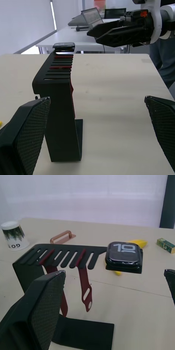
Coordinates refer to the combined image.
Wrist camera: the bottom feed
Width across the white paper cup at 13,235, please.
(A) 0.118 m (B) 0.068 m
B
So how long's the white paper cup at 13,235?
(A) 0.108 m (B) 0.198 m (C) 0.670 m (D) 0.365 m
A
